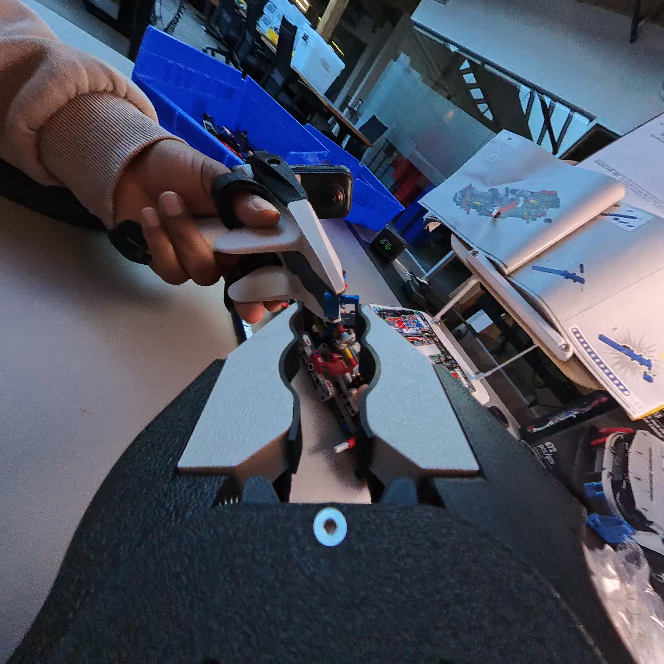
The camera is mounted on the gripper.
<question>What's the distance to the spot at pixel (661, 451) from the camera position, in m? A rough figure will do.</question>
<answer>Around 0.38 meters.</answer>
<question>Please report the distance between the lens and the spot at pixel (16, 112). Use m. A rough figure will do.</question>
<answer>Around 0.16 meters.</answer>
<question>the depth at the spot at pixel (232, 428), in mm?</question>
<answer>Close to 71 millimeters.</answer>
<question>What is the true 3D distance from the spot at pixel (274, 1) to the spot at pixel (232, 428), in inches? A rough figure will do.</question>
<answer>~226 inches</answer>
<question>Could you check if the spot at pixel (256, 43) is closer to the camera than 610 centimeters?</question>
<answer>yes</answer>
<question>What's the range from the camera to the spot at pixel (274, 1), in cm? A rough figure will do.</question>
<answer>I'd say 368 centimeters.</answer>
